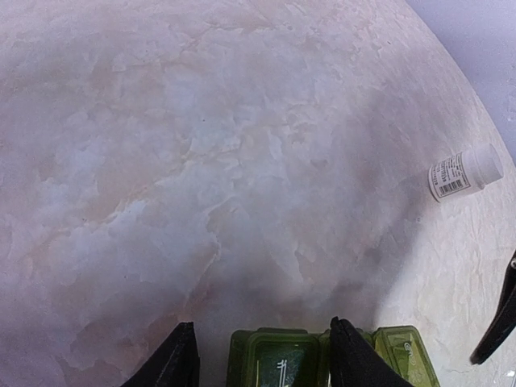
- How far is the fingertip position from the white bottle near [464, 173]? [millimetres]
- 182 mm
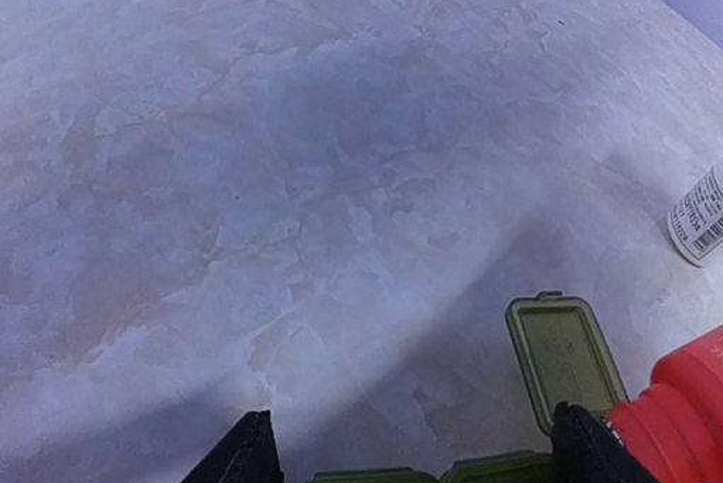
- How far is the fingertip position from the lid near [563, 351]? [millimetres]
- 49 mm
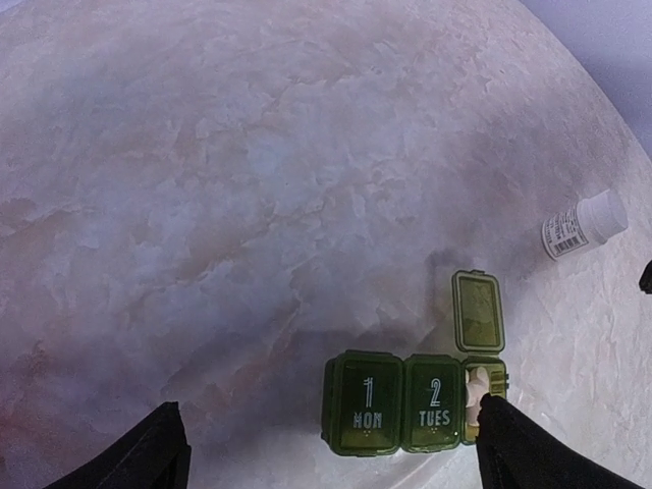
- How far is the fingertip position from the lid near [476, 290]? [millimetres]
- 108 mm
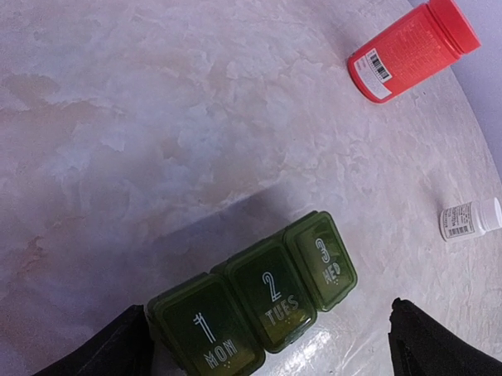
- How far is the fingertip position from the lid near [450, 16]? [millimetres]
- 213 mm
